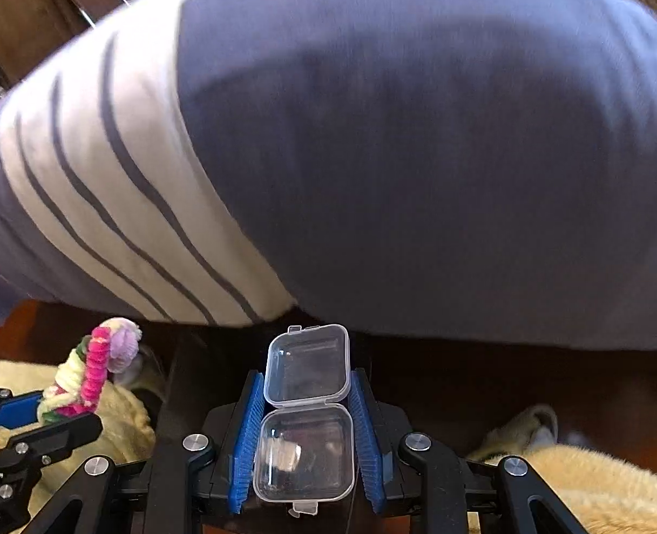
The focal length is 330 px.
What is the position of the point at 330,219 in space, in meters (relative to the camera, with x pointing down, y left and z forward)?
(-0.024, -0.001, 0.169)

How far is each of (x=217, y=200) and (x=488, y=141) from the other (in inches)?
5.22

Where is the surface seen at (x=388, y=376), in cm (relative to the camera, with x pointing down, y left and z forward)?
(16.0, -9.1, 46.9)

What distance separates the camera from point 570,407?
0.39 m

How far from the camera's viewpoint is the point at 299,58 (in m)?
0.11

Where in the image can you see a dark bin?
[303,528]

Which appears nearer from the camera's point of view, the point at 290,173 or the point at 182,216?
the point at 290,173

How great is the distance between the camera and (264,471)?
0.09 m

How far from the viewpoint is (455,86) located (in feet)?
0.34

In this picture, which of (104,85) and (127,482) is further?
(104,85)

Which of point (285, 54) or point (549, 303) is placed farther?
point (549, 303)

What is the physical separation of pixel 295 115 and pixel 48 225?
0.23m

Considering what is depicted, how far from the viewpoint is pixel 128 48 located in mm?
119

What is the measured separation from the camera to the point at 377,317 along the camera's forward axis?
0.836 feet

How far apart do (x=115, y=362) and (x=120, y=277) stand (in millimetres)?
149

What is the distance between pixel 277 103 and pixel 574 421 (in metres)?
0.57

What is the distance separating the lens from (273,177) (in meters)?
0.15

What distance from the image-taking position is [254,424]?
3.56 inches
